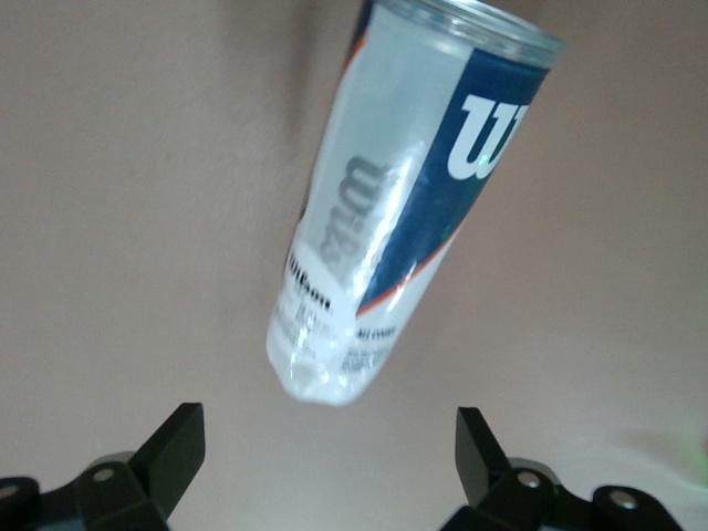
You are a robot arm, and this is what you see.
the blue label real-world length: 10.6 cm
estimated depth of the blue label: 16.5 cm
